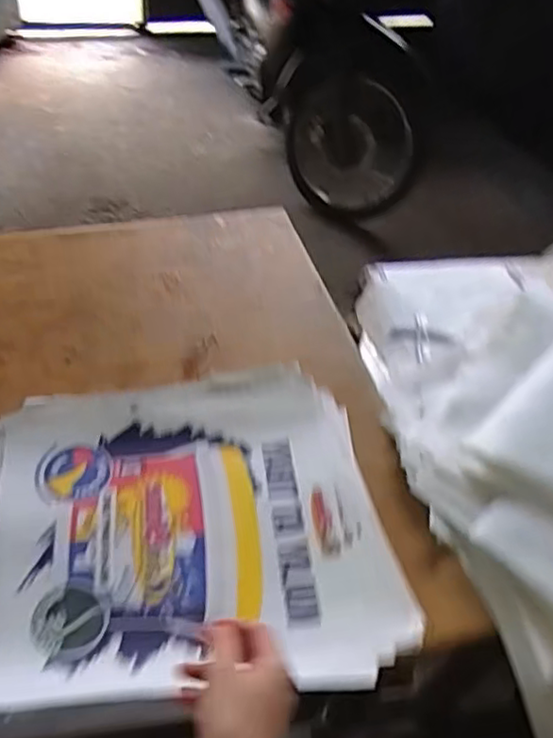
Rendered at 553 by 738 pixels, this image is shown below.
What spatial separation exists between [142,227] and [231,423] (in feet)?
1.418

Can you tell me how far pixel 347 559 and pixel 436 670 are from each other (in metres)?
0.583

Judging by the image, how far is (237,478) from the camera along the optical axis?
747 mm

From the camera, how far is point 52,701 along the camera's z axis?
21.74 inches

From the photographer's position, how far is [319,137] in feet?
7.551

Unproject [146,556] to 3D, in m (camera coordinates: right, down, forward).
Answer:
(-0.137, 0.198, 0.673)

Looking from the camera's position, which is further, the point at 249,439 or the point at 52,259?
the point at 52,259

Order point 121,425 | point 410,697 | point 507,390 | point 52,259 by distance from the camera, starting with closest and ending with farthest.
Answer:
point 121,425
point 507,390
point 52,259
point 410,697

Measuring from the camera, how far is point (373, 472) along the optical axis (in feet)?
2.559

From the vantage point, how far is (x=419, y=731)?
1.119 m

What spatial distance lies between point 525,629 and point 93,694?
0.429m

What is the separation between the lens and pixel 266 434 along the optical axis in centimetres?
78.7

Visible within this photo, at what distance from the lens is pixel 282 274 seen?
3.333ft

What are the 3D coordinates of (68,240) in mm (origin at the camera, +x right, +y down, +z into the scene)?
(-330, -204, 1006)

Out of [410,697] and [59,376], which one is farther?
[410,697]

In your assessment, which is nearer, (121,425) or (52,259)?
(121,425)

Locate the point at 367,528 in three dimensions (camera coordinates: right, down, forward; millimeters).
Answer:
(99, 175, 718)

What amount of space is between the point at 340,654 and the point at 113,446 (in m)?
0.338

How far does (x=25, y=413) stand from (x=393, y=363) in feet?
1.737

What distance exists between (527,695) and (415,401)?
352 millimetres

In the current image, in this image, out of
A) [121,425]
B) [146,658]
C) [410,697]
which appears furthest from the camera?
[410,697]

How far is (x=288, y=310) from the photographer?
98.5cm

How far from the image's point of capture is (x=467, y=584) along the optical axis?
0.707 meters
